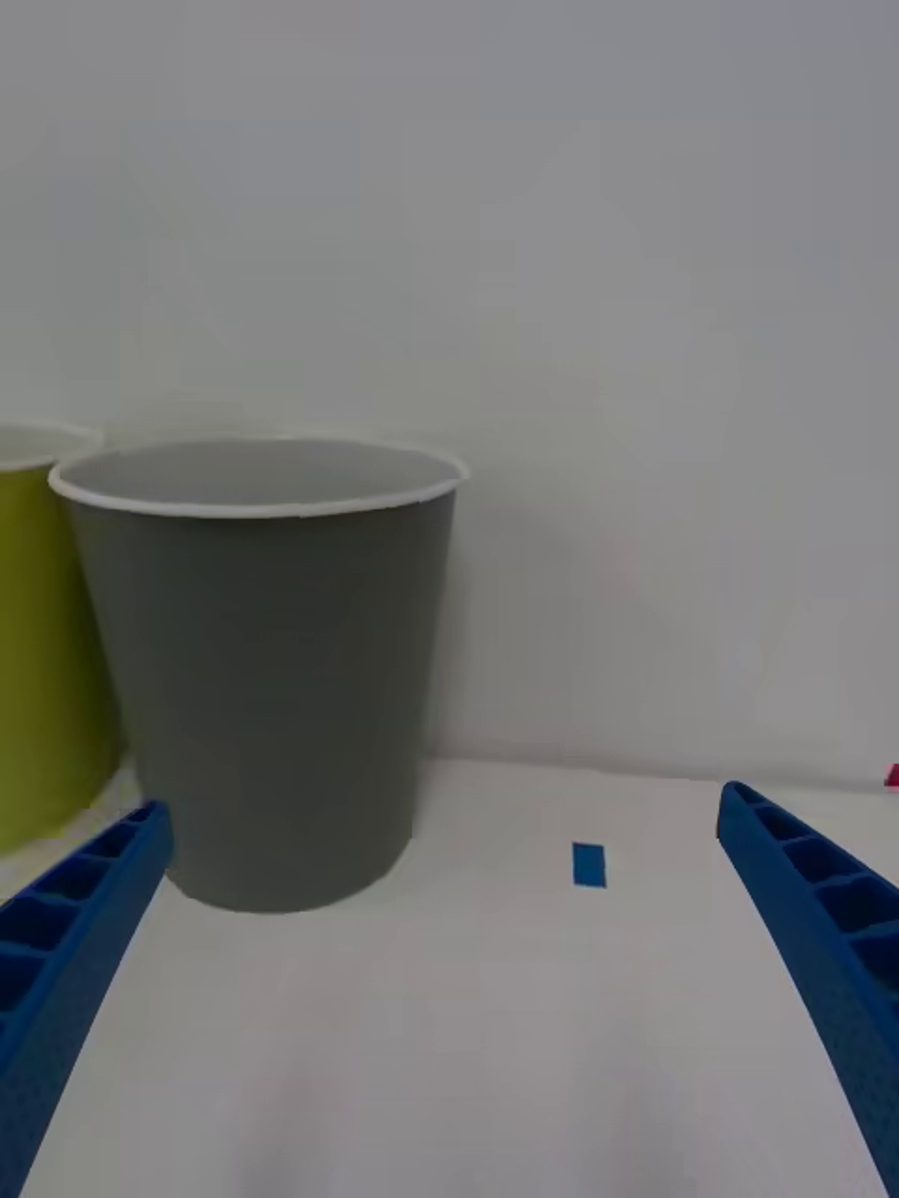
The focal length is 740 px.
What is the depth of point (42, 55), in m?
0.423
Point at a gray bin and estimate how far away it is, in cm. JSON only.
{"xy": [263, 693], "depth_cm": 34.1}
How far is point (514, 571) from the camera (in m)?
0.510
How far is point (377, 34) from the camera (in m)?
0.402
